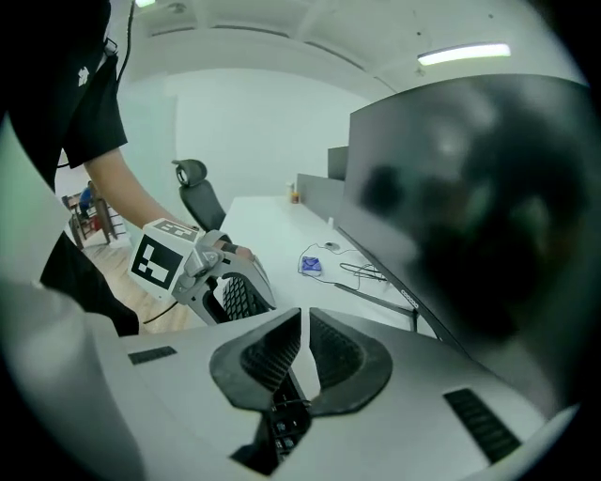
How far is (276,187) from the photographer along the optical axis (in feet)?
5.778

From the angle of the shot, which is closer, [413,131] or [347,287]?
[413,131]

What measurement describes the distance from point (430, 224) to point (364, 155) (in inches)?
8.66

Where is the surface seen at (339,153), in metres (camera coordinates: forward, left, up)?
(0.857, -0.253, 0.575)

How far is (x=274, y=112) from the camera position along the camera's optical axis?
142.8 centimetres

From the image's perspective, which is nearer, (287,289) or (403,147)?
(403,147)

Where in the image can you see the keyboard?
(281,427)

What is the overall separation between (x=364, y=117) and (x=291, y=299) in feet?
1.577

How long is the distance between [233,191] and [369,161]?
5.936ft

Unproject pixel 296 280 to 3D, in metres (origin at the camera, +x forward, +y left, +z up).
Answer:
(0.407, 0.017, -0.123)

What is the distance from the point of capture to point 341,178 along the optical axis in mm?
896

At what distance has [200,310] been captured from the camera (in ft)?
0.552

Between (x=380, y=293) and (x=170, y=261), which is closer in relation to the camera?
(x=170, y=261)

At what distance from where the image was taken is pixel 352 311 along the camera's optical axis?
0.312 metres

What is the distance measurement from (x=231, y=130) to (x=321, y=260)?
6.434 feet

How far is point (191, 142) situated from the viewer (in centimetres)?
135.8

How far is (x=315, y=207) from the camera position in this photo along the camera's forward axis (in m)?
0.963

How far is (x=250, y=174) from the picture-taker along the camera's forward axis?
1.653m
